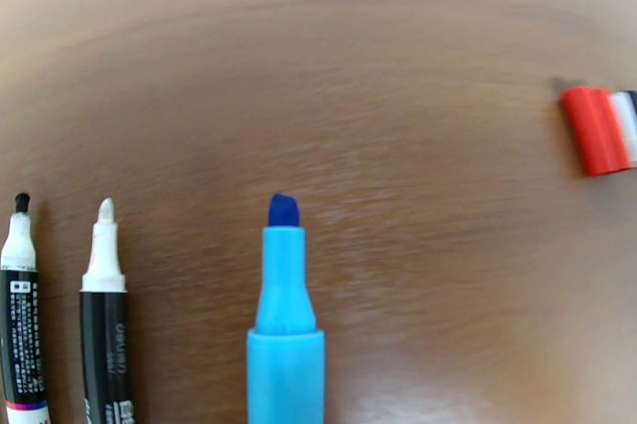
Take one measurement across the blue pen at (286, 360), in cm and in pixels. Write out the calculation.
Actual span ~ 1.3 cm
Edges: (247, 360), (323, 360)
Span in the image = 323 - 247 = 76 px
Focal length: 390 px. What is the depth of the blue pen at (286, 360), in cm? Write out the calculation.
Depth = focal length * actual span / span in the image = 390 * 1.3 / 76 = 6.7 cm
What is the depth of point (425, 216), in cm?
11.5
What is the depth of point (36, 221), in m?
0.107
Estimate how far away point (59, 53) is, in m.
0.112
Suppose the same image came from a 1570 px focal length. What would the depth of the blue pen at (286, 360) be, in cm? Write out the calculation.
Depth = focal length * actual span / span in the image = 1570 * 1.3 / 76 = 26.9 cm
